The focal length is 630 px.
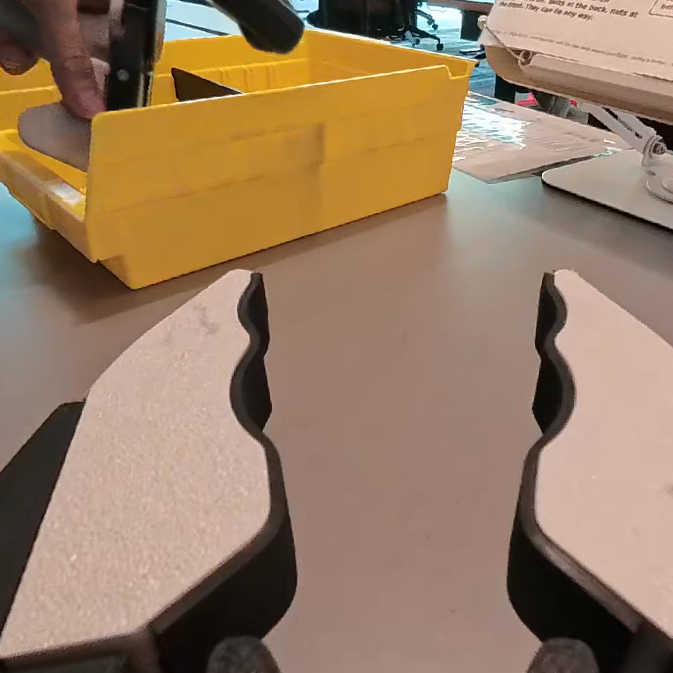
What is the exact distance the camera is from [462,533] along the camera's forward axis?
21.9 centimetres

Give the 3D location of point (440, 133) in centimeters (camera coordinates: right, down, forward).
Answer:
(8.2, -15.4, 46.3)

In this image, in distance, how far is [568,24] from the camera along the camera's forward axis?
42.0 centimetres

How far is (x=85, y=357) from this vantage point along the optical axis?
32.2 centimetres

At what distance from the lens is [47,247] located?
43.1 cm

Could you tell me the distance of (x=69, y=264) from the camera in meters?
0.407

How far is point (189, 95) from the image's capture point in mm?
509

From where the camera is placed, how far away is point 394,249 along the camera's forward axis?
1.367ft

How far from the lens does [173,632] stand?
67 mm

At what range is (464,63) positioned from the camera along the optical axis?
1.478ft
